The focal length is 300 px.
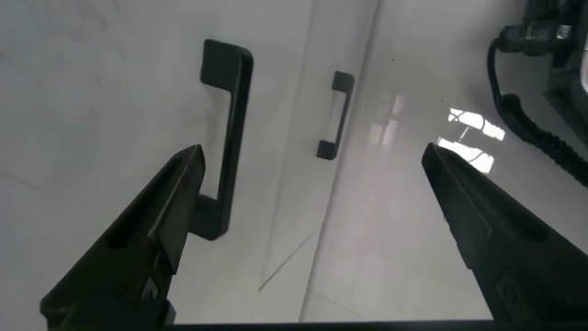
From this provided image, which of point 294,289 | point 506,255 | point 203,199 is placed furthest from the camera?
point 294,289

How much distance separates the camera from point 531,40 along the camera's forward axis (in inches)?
10.66

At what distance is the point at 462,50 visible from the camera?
475 millimetres

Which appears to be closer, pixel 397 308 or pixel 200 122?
pixel 200 122

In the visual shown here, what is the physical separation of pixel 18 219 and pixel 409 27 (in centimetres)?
55.9

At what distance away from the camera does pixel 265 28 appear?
209 millimetres

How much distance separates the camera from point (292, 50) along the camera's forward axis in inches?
9.88

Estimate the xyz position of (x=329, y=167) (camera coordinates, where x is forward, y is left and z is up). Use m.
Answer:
(0.438, -0.054, 0.004)

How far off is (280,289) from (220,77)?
0.307 m

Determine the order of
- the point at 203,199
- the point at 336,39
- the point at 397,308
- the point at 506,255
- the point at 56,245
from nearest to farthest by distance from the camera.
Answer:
the point at 506,255
the point at 56,245
the point at 203,199
the point at 336,39
the point at 397,308

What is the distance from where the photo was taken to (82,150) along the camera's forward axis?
123mm

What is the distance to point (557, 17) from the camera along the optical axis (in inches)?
10.51

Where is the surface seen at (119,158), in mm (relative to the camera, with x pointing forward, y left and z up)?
(138, 80, 5)

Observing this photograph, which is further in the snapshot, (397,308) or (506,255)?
(397,308)

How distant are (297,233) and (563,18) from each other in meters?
0.343

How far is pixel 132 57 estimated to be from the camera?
13.0cm

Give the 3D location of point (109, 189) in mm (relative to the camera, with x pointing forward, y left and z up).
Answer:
(139, 85, -9)

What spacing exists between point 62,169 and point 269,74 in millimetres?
152

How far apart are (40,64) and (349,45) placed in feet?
1.105

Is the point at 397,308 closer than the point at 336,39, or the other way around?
the point at 336,39

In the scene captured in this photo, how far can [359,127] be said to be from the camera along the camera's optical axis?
0.565 metres

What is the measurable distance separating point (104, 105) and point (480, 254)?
0.150 m

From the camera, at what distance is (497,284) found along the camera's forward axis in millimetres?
81
